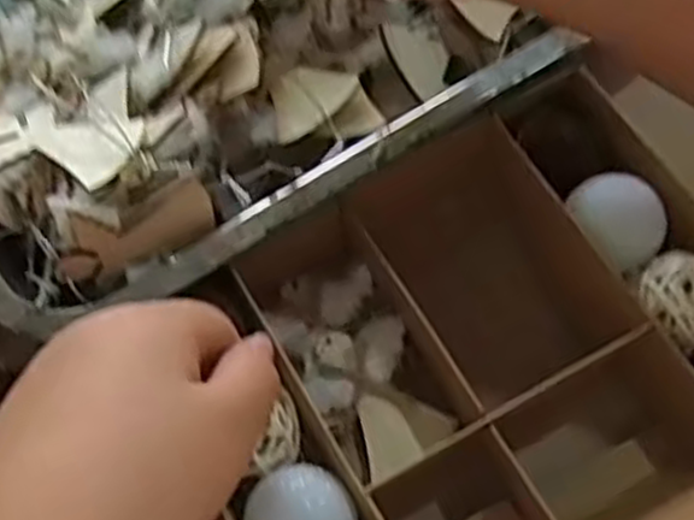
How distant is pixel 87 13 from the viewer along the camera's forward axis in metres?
0.41

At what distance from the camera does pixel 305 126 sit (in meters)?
0.36

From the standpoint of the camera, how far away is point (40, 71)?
0.35m

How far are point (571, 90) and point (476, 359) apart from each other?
4.56 inches

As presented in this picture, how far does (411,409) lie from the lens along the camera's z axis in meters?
0.35

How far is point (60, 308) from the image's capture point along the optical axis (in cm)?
31.8

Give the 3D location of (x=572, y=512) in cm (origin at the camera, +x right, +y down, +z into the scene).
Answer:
(8.2, 9.3, 33.9)

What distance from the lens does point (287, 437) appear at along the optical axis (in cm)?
32.2

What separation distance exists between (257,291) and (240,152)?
0.06 m

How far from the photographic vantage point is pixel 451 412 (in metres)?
0.35

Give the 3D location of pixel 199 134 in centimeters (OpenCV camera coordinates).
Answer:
(-5.6, -4.7, 33.8)

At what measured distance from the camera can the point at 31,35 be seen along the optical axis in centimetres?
35.1

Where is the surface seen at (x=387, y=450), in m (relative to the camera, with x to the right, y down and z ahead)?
(0.014, 0.072, 0.344)

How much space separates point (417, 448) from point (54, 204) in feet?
0.52

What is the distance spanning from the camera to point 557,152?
15.04 inches

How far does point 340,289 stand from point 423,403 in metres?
0.06
